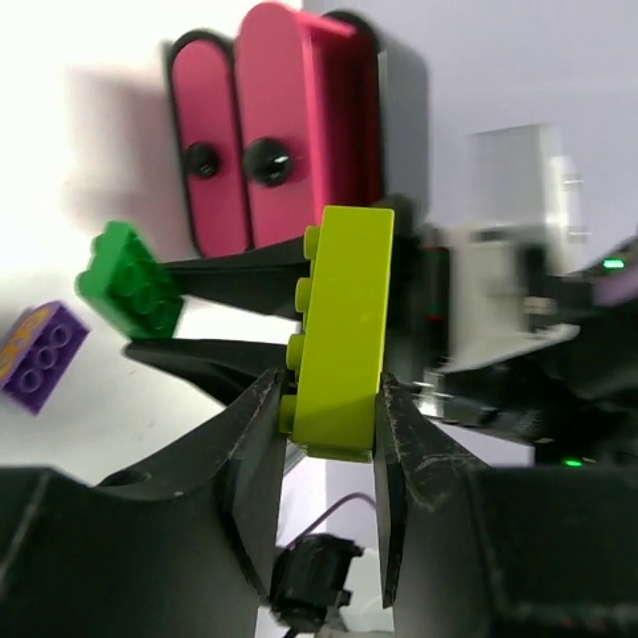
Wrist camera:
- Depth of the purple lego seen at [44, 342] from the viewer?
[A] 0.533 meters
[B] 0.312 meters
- [B]
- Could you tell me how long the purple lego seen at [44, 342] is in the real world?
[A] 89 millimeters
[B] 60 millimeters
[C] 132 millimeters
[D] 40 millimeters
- [B]
